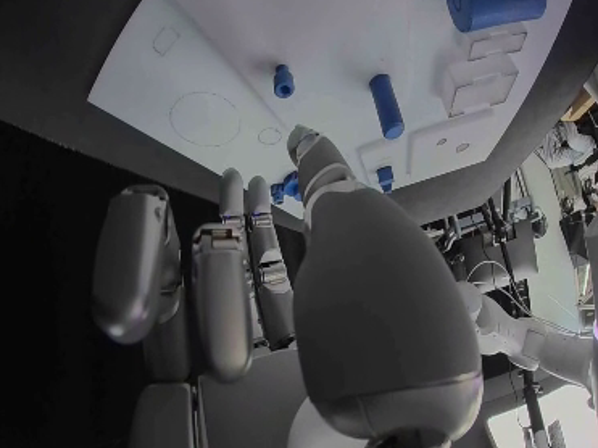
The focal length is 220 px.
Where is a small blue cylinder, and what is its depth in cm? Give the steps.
Pixel: (386, 100)
Endpoints: (378, 74), (396, 138)
Size in the image = √((396 − 378)² + (138 − 74)²) = 66 px
Real size ≈ 4.2 cm
Distance = focal length × real size / size in the image = 220 × 4.2 / 66 = 14.0 cm
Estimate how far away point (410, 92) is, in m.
0.172
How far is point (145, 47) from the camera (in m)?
0.097
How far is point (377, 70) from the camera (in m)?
0.143
